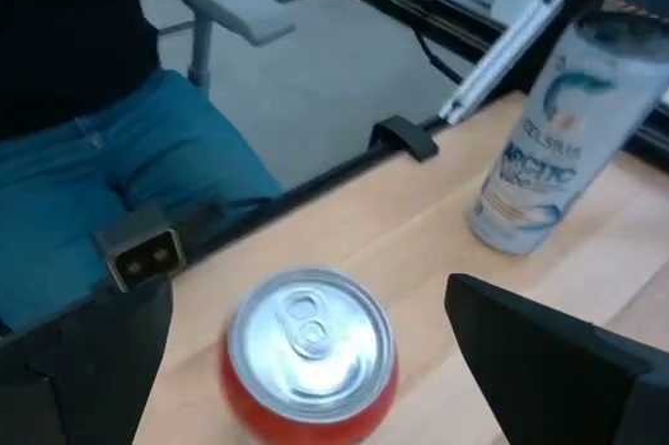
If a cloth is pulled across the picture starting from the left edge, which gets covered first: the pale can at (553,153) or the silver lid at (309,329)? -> the silver lid
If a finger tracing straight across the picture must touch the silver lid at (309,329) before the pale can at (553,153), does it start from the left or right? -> left
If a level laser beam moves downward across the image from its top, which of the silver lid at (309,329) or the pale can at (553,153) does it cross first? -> the pale can
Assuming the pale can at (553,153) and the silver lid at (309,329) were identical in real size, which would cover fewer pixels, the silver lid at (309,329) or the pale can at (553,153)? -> the pale can
